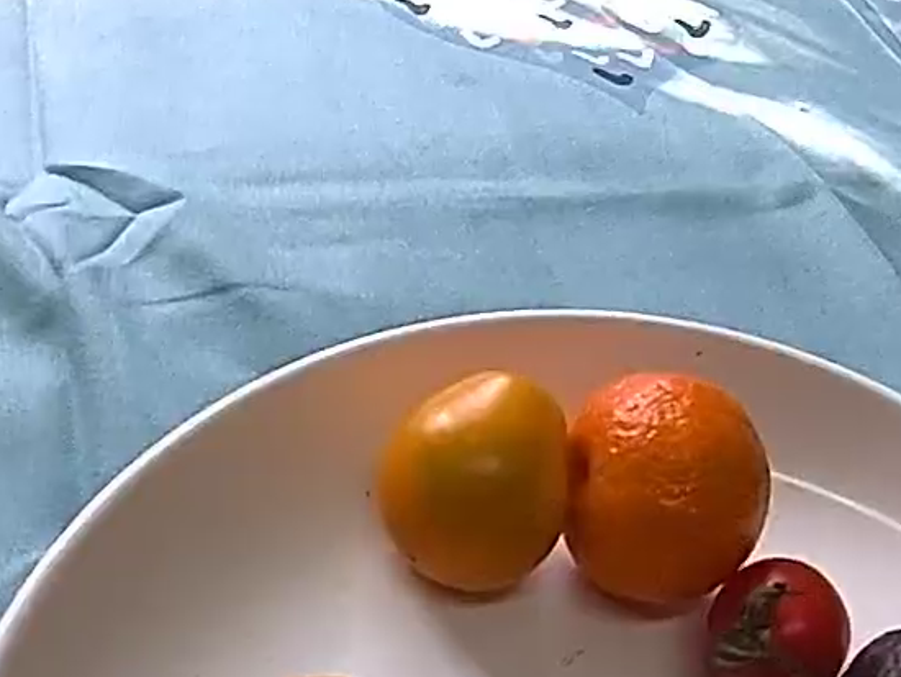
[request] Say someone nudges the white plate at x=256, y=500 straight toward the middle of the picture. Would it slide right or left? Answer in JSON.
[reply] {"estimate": "right"}
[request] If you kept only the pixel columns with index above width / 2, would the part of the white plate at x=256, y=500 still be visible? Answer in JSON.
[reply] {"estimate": "no"}
